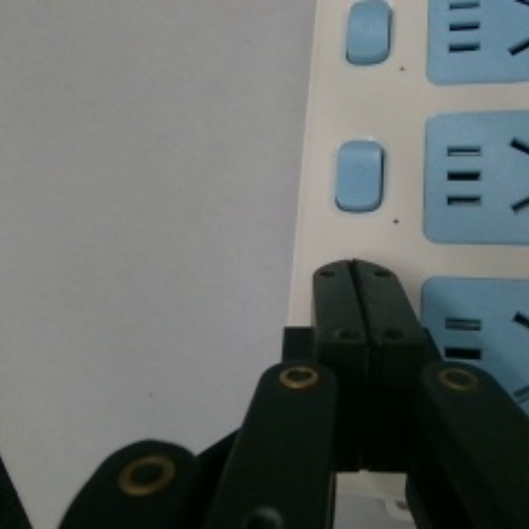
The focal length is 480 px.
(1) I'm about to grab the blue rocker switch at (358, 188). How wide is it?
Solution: Best guess: 1 centimeter.
